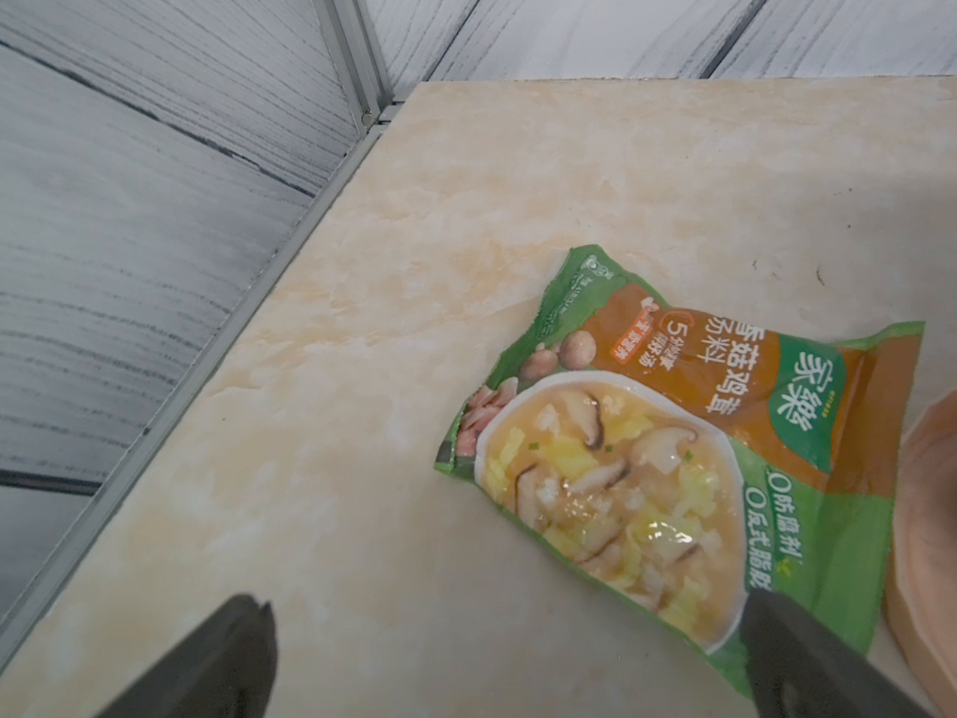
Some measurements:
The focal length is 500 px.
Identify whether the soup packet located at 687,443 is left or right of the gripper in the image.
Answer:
Right
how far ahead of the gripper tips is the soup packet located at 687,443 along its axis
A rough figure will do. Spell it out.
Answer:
Seventy-eight millimetres
